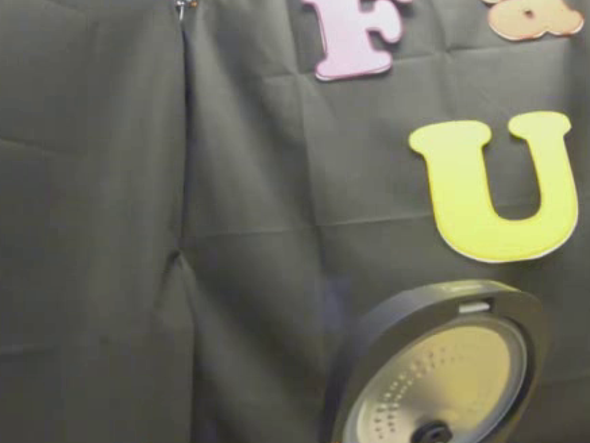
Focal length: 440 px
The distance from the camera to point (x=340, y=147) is 93cm.
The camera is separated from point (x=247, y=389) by 92cm.
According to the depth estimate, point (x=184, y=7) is 114cm from the camera.
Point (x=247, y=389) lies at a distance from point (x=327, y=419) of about 67cm.
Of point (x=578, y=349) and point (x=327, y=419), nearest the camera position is point (x=327, y=419).
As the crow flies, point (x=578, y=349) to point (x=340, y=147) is 70cm.
